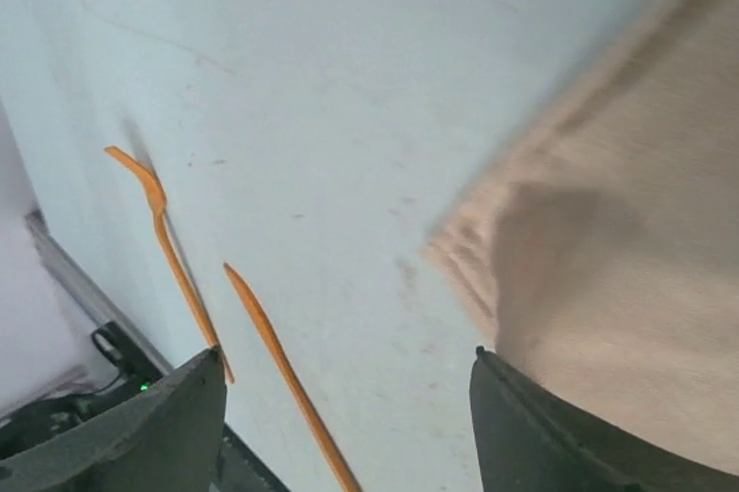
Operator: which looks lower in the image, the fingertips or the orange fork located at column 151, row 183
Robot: The fingertips
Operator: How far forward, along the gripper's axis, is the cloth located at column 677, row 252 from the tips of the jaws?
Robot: 0.6 inches
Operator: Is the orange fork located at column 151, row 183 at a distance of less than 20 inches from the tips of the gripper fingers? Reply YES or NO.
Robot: YES
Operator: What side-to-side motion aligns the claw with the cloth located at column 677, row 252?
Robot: Right by 3.1 inches
